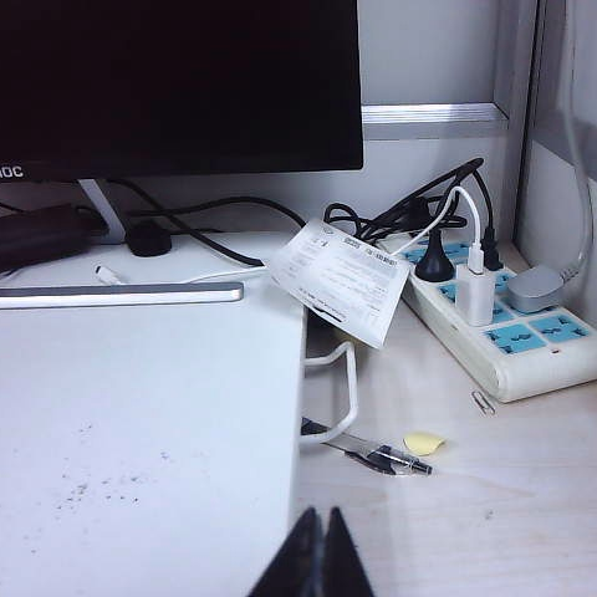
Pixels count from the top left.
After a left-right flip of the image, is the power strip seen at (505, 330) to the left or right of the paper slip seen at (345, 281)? left
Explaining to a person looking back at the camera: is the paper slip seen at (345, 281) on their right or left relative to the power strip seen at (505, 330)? right
